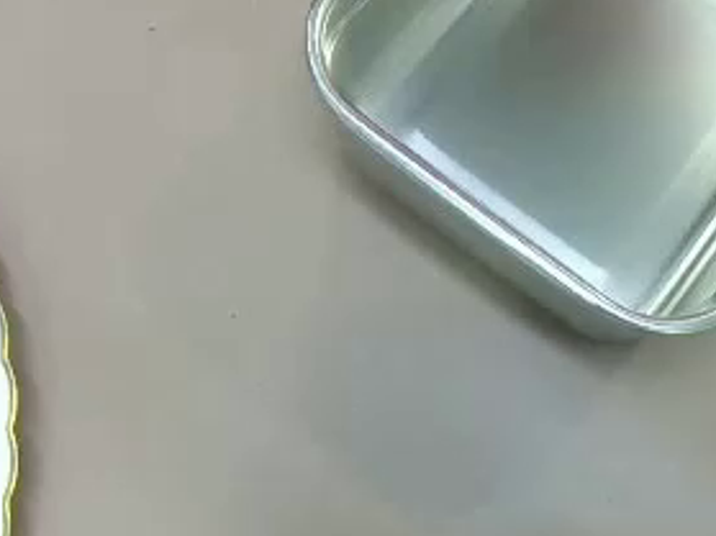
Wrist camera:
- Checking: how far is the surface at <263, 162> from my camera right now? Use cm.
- That's 27.0 centimetres.
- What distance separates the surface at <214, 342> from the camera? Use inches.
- It's about 10.1 inches away.
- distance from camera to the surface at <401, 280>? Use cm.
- Somewhere near 26.1 centimetres.
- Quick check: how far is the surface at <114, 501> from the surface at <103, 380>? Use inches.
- Approximately 1.3 inches.
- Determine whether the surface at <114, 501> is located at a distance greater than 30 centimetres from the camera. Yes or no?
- No.
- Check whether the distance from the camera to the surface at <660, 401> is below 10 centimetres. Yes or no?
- No.
